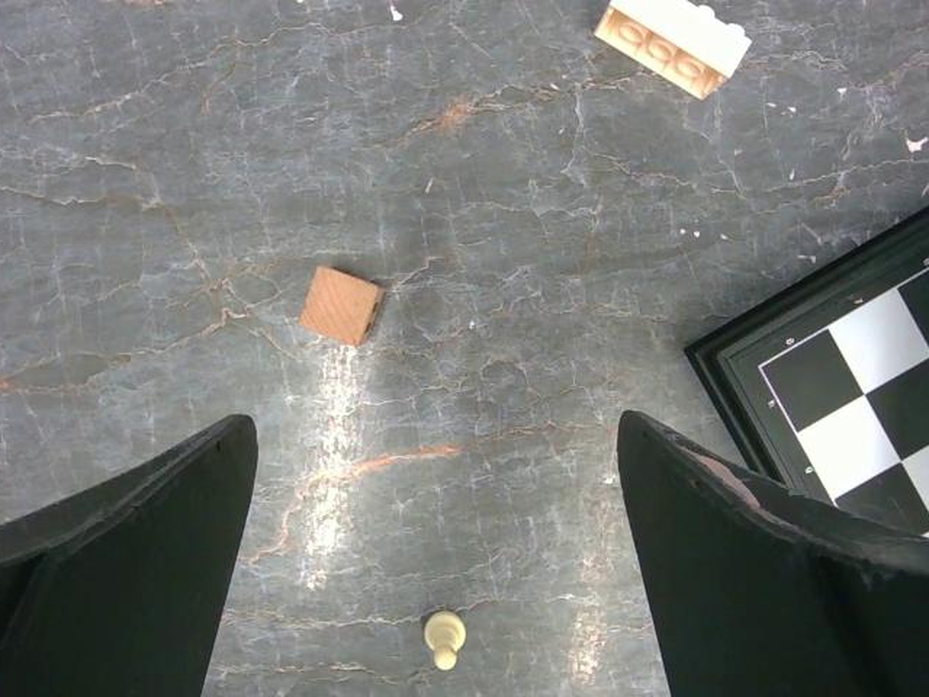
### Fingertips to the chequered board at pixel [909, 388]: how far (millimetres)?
252

